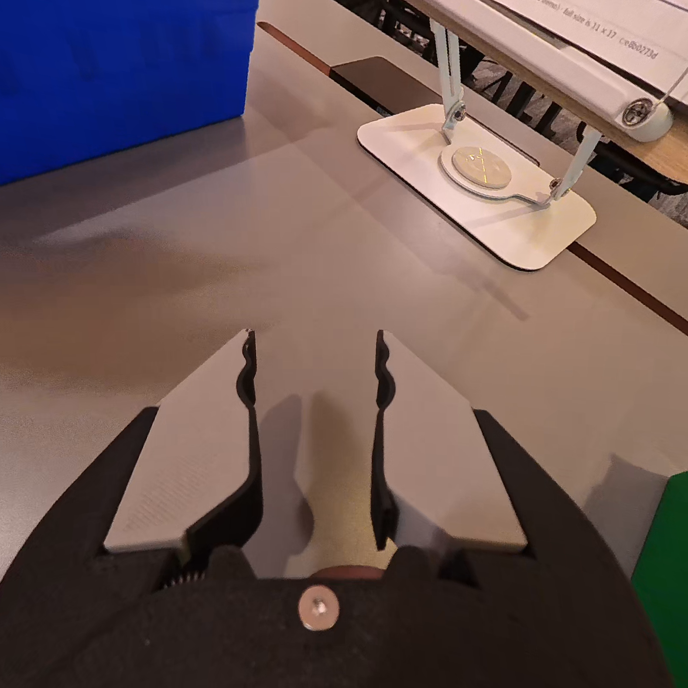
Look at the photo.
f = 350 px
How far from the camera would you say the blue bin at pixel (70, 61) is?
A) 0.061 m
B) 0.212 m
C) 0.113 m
B
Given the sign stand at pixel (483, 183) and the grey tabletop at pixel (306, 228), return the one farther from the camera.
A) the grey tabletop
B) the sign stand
B
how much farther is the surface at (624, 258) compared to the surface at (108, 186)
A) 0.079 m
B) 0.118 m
B
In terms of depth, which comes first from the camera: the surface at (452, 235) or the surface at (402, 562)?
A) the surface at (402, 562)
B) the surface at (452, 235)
A
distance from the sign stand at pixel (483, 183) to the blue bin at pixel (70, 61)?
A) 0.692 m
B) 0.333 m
B
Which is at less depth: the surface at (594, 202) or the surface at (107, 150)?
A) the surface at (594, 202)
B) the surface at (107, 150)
B
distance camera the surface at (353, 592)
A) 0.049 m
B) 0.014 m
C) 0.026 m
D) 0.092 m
A
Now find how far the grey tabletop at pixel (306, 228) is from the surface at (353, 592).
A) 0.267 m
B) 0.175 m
A
